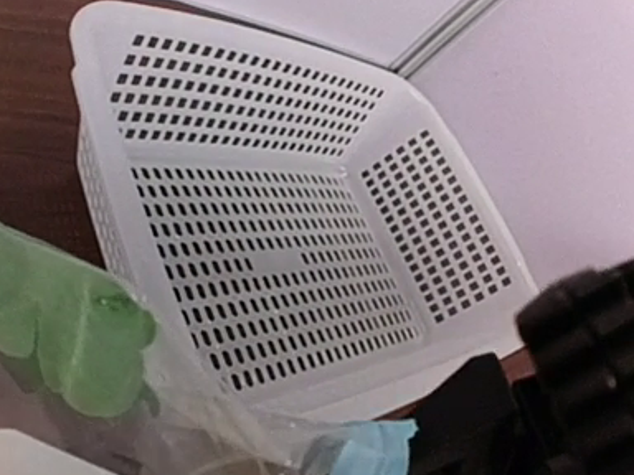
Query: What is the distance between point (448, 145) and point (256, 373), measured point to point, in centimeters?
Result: Approx. 27.7 centimeters.
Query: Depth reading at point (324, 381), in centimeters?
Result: Approx. 37.6 centimeters.
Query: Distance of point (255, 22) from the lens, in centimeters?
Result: Approx. 65.1 centimeters.
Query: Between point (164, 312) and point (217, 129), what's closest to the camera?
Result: Point (164, 312).
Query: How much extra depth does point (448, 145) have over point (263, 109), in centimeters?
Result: Approx. 7.0 centimeters.
